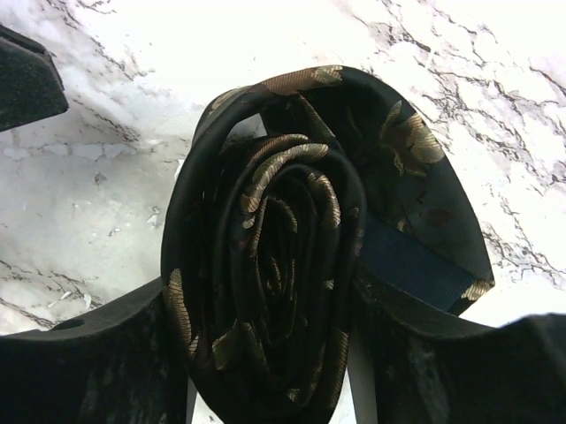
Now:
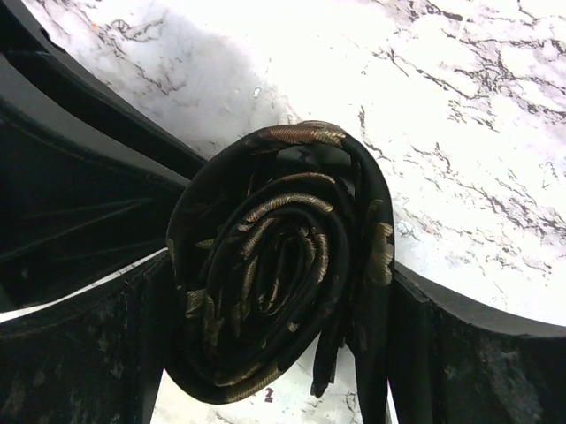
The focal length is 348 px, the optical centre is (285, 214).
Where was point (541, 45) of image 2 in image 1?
[487, 84]
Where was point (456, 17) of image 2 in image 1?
[426, 48]
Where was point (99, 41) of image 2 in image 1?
[42, 2]
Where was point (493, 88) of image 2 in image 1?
[451, 115]
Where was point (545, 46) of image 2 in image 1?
[489, 85]
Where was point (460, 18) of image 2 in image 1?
[429, 50]
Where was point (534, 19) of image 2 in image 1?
[483, 62]
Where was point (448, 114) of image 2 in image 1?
hidden
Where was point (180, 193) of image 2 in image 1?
moved
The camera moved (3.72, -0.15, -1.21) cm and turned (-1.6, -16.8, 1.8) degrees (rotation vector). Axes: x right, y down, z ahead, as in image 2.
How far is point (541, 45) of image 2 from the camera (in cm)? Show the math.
Match in image 1: (487, 84)
Lens distortion: small
With the camera's turn undone = (487, 84) rotated by (1.6, 16.8, -1.8) degrees = (655, 26)
Parallax in x = 655 − 541 = 114 px
Pixels from centre = 655 − 285 = 370 px
Depth = (focal length × move right − pixels from centre × move ahead) ÷ parallax = (348 × 3.72 − 370 × (-1.21)) ÷ 114 = (1294.56 − (-447.7)) ÷ 114 = 1742.26 ÷ 114 = 15.3 cm
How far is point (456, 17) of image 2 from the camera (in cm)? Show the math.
Match in image 1: (426, 48)
Lens distortion: small
With the camera's turn undone = (426, 48) rotated by (1.6, 16.8, -1.8) degrees = (562, -4)
Parallax in x = 562 − 456 = 106 px
Pixels from centre = 562 − 285 = 277 px
Depth = (focal length × move right − pixels from centre × move ahead) ÷ parallax = (348 × 3.72 − 277 × (-1.21)) ÷ 106 = (1294.56 − (-335.17)) ÷ 106 = 1629.73 ÷ 106 = 15.4 cm
